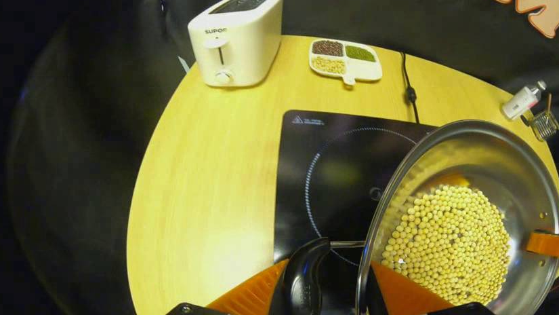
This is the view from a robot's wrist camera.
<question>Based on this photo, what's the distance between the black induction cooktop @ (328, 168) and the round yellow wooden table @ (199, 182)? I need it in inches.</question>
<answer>6.8 in</answer>
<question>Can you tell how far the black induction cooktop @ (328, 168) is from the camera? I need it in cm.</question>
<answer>24.3 cm</answer>
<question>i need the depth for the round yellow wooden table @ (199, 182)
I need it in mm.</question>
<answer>281 mm</answer>
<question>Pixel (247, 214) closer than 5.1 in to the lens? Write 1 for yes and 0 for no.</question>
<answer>0</answer>
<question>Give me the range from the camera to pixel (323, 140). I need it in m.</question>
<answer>0.262 m</answer>
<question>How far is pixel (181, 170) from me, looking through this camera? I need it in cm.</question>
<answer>29.1 cm</answer>
